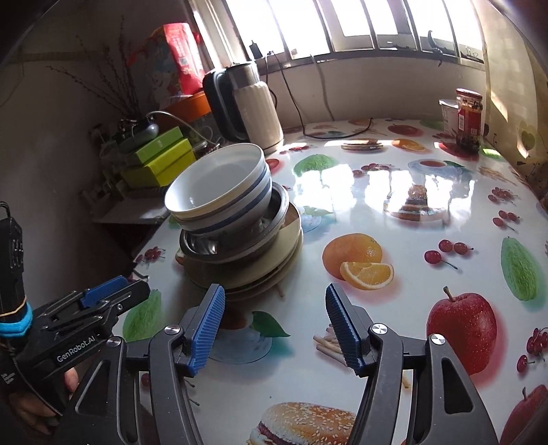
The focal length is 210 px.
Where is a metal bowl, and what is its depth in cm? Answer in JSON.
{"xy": [252, 241], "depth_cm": 17.7}
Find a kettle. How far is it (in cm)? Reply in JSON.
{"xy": [238, 98], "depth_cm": 38.9}
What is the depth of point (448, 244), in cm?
17.4
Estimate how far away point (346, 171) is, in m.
0.333
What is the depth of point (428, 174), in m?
0.266
